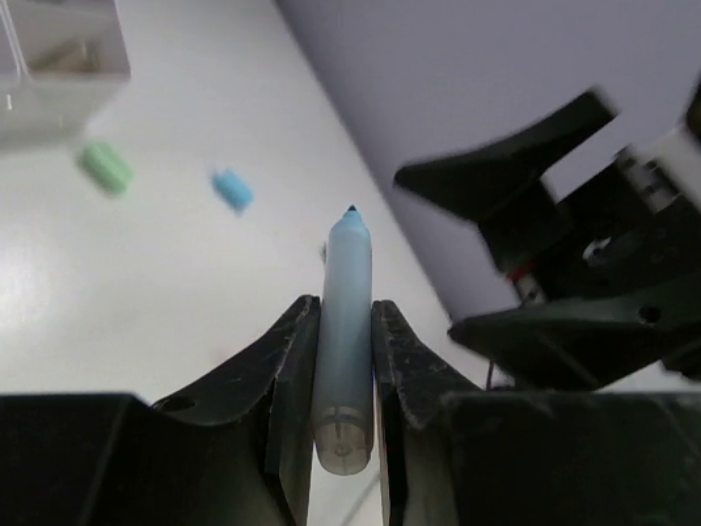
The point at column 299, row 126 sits 73.6cm from the camera.
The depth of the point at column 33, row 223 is 37.2cm.
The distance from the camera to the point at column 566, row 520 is 3.0cm.
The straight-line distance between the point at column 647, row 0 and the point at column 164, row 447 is 84.4cm.
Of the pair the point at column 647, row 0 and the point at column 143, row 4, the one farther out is the point at column 647, row 0.
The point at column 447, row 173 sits 26.1cm from the camera.
